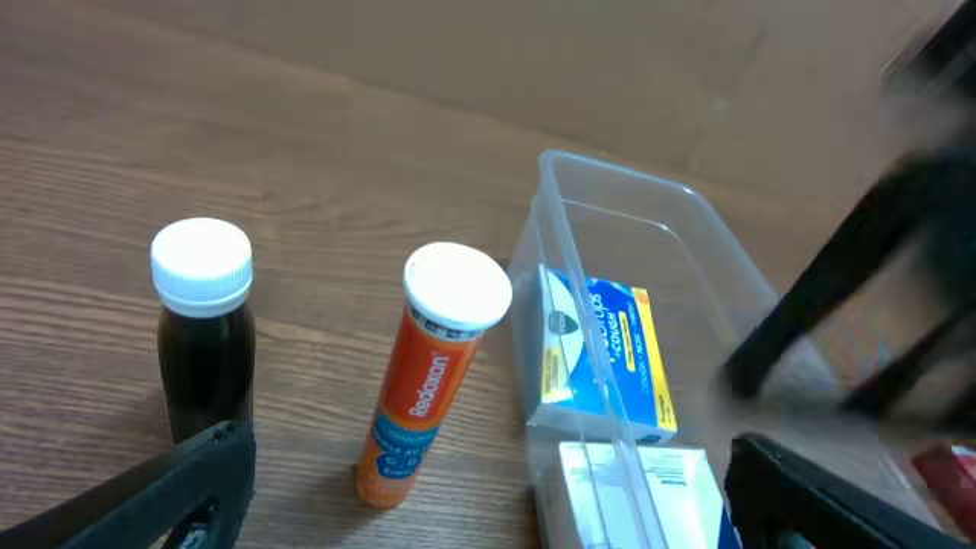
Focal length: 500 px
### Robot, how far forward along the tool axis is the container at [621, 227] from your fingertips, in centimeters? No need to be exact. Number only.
27

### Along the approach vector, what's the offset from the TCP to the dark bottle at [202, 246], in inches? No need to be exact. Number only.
3

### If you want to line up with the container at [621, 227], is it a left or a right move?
right

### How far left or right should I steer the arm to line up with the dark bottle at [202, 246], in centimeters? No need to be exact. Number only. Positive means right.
-9

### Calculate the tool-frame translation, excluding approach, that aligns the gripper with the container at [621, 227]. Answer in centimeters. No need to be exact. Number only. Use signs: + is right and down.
10, 6

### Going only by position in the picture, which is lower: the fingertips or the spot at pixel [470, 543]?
the spot at pixel [470, 543]

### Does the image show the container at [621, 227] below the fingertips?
no

